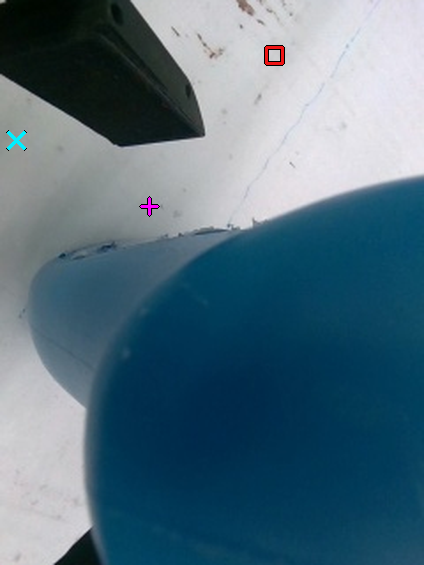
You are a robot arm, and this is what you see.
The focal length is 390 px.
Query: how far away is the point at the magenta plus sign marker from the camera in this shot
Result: Depth: 0.179 m.
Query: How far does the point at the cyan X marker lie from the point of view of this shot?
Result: Somewhere near 0.153 m.
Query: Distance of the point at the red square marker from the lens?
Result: 0.208 m or so.
